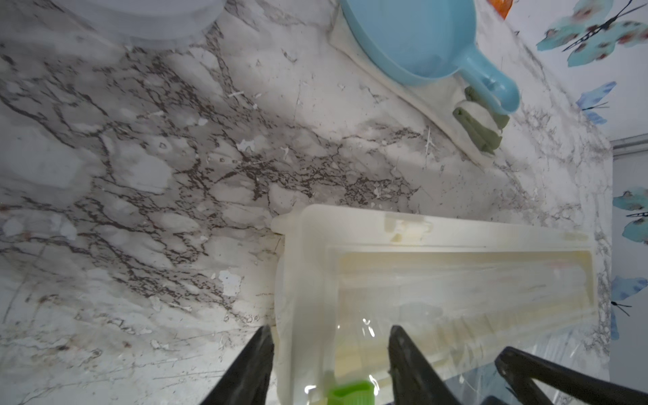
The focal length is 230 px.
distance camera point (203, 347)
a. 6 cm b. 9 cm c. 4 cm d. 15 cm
d.
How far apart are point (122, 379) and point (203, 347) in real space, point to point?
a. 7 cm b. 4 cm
b.
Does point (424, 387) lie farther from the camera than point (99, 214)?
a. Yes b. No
b.
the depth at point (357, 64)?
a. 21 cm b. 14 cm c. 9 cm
a.
